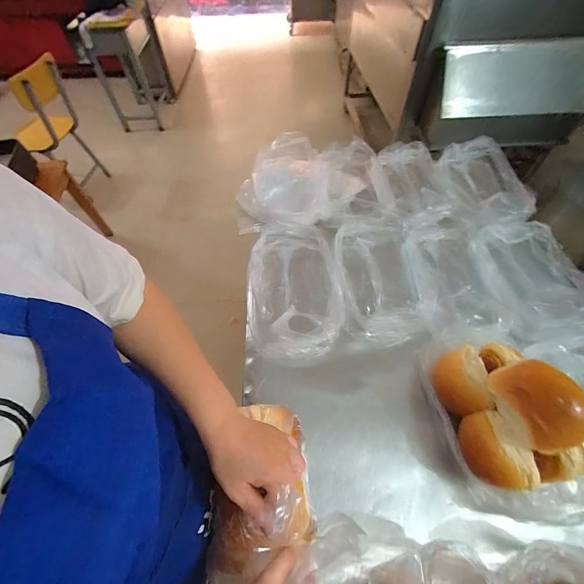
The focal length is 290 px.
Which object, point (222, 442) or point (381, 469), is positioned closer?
point (222, 442)

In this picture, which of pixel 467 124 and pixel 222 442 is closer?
pixel 222 442

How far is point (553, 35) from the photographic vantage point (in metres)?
1.324

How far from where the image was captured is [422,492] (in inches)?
20.29

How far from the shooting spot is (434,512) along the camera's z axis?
1.636 feet

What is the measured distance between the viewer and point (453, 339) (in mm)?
633

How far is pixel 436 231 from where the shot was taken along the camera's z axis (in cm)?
78.9

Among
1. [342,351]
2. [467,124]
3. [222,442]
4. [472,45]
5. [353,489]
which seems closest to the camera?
[222,442]

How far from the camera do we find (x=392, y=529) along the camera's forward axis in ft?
1.584

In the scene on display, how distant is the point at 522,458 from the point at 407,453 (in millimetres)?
177

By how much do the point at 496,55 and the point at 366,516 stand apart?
1.886 meters

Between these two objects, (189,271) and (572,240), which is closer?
(572,240)

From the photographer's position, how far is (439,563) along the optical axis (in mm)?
420

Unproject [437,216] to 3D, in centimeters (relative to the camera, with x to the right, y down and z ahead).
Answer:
(39.1, -20.3, 78.3)

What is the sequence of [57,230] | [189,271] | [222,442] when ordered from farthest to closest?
[189,271] > [222,442] > [57,230]

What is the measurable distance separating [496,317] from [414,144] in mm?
616

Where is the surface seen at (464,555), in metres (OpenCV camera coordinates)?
(0.236, 0.362, 0.400)

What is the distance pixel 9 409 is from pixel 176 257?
77.19 inches

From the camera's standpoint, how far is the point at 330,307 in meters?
0.659

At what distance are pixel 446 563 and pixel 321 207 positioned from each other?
0.738 m

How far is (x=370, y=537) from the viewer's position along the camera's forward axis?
18.86 inches

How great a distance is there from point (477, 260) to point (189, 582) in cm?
84.7

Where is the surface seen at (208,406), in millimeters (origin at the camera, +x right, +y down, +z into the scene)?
(-94, 130, 331)
